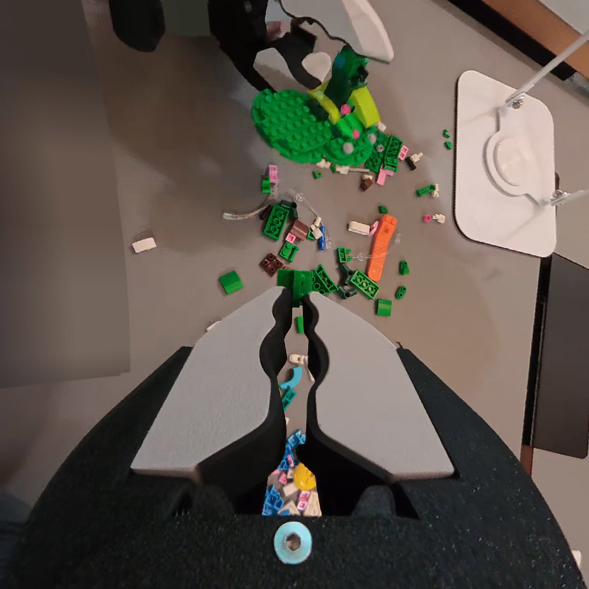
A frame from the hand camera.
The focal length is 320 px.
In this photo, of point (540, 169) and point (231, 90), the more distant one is point (540, 169).
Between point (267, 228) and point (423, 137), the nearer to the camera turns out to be point (267, 228).
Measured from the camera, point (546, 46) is 47.2cm away.
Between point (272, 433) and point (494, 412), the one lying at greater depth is point (494, 412).
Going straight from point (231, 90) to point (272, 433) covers 34.9cm.
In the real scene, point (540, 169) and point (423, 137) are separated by 18.5cm, point to point.
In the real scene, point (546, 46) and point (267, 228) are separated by 48.9cm, point to point.
